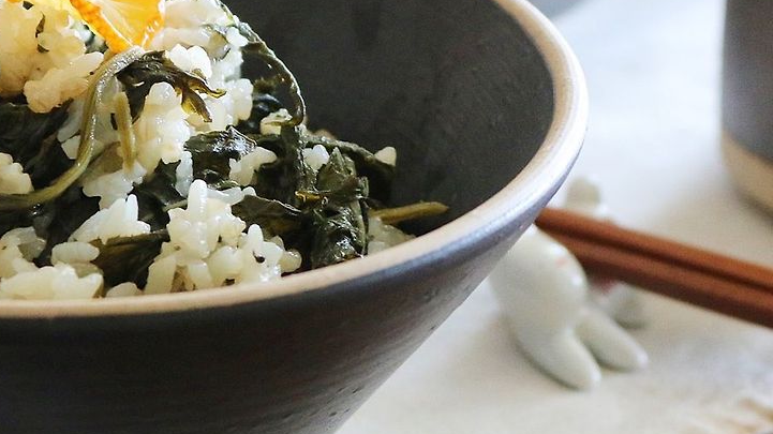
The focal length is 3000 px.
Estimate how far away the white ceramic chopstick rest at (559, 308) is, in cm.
59.0
